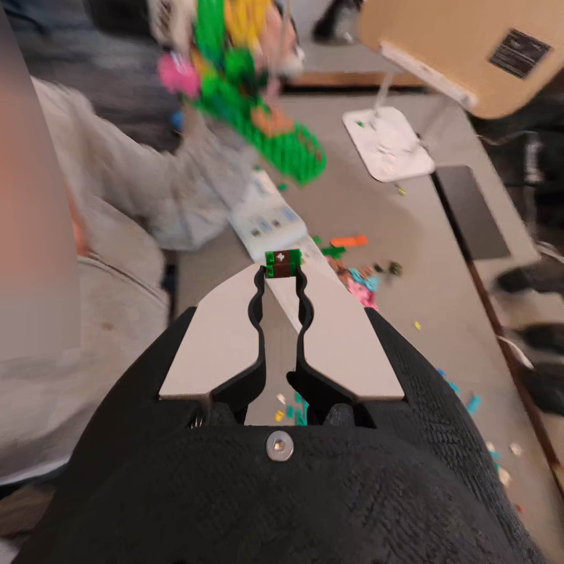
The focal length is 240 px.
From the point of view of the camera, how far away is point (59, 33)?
5.796ft

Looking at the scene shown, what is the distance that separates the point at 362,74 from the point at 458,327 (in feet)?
2.143

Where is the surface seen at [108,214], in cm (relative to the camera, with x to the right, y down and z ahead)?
(-23.2, -9.0, 31.7)

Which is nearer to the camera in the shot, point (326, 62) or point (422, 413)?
point (422, 413)

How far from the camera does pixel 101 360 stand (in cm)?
28.4

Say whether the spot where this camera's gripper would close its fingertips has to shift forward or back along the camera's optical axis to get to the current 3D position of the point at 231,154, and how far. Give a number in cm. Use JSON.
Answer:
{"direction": "forward", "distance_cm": 20.2}

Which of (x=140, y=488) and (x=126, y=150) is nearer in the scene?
(x=140, y=488)

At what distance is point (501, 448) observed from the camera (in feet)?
1.241

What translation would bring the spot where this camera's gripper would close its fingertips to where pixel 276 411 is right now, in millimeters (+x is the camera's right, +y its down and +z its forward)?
(-8, 212, 227)

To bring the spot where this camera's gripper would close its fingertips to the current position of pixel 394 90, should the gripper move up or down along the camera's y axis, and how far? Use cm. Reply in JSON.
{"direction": "up", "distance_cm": 53.4}

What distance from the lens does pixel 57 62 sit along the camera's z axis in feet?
5.431

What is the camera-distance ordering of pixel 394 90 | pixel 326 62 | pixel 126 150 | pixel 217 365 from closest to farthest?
pixel 217 365, pixel 126 150, pixel 326 62, pixel 394 90

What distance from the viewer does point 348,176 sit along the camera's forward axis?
547mm

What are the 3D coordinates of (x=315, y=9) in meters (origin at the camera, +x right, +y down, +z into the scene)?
(0.100, -0.801, 0.696)

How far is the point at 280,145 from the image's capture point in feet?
0.446

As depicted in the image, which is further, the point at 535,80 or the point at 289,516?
the point at 535,80

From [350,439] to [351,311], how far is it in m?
0.048

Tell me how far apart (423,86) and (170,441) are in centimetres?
96.7

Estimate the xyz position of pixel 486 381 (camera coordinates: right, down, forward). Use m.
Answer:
(0.356, 0.173, 0.413)

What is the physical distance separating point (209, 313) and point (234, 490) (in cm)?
5.7

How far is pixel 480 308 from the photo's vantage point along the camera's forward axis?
0.459 m

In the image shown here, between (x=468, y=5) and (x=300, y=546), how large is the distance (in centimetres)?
64.4

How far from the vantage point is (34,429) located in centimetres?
22.5

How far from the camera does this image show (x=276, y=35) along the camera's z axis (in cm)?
20.1

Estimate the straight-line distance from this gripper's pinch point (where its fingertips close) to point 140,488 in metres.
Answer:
0.114

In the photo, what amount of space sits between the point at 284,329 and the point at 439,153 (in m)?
0.588

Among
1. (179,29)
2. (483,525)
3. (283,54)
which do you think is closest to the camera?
(483,525)
